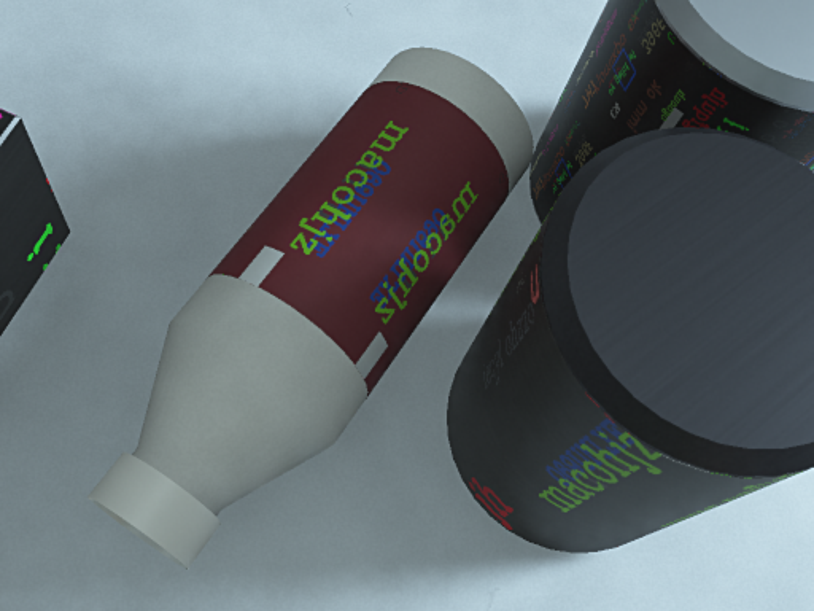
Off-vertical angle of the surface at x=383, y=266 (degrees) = 61
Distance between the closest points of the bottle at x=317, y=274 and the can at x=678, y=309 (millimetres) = 15
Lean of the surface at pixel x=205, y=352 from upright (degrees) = 57
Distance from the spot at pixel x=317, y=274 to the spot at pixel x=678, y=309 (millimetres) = 91
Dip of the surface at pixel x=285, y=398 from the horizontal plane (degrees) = 38
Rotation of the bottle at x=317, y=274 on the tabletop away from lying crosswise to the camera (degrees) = 57
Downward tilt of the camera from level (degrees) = 66
